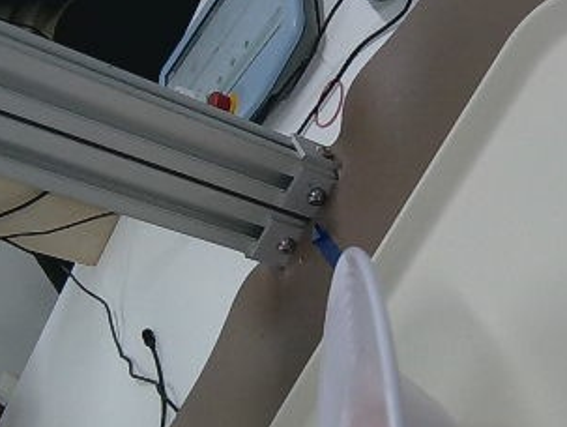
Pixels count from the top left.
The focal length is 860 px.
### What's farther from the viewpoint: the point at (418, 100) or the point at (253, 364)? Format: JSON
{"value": "point at (253, 364)"}

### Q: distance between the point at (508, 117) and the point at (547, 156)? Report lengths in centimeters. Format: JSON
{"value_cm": 3.5}

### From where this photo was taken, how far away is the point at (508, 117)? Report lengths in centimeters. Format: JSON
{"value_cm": 35.6}

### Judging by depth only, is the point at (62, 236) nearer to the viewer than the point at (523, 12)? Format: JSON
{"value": false}

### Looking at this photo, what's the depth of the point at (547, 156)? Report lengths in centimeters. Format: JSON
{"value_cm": 32.7}

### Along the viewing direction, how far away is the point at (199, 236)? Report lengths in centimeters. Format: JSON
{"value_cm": 45.5}

